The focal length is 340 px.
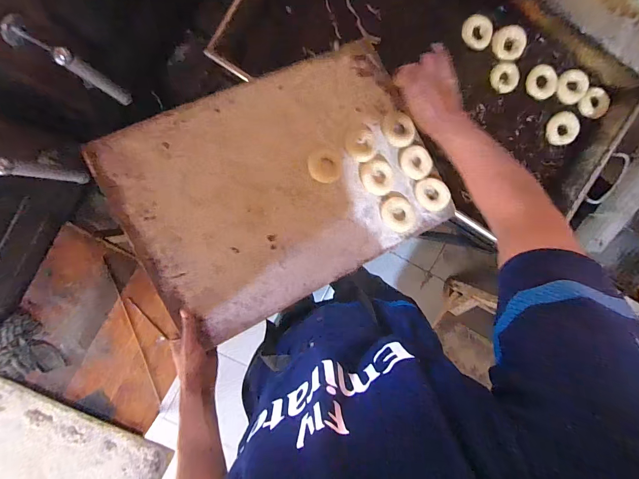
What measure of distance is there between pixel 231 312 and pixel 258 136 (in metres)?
0.341

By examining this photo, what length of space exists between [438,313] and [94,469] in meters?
1.397

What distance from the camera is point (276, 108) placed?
0.668 metres

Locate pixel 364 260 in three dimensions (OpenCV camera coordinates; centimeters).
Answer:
(8.9, 4.0, 66.1)

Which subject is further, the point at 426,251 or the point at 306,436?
the point at 426,251

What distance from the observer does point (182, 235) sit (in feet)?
2.002

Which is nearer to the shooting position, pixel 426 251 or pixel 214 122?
pixel 214 122

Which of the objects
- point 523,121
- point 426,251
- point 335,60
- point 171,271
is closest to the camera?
point 171,271

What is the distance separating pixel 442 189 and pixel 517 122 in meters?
0.305

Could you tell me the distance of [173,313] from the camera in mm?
594

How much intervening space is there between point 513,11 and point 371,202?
0.555m

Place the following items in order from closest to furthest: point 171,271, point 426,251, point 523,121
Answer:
point 171,271 → point 523,121 → point 426,251

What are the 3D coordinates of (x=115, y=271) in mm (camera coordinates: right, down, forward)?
(-548, 86, 901)

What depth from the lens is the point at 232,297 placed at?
618 millimetres

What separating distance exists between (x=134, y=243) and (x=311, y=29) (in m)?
0.681

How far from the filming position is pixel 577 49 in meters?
0.765

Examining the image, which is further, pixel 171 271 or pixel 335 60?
pixel 335 60

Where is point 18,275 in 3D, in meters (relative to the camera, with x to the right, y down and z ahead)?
(-0.724, 0.086, 0.807)

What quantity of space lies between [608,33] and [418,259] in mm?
1090

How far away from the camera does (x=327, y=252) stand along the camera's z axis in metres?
0.653

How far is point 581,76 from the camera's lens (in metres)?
0.787

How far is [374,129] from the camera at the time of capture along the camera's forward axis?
70.3cm

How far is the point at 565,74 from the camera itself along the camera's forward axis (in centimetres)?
79.3
